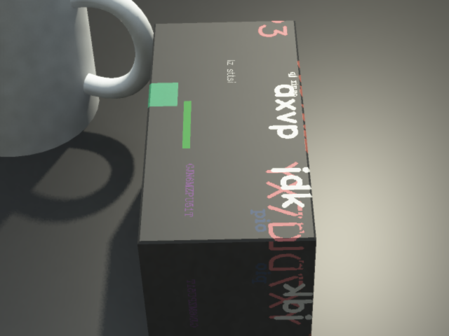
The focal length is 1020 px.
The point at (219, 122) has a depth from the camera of three hundred ninety-three millimetres.
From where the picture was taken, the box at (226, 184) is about three hundred sixty-eight millimetres away.
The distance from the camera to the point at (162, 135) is three hundred eighty-nine millimetres.
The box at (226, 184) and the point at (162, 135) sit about thirty-seven millimetres from each other.
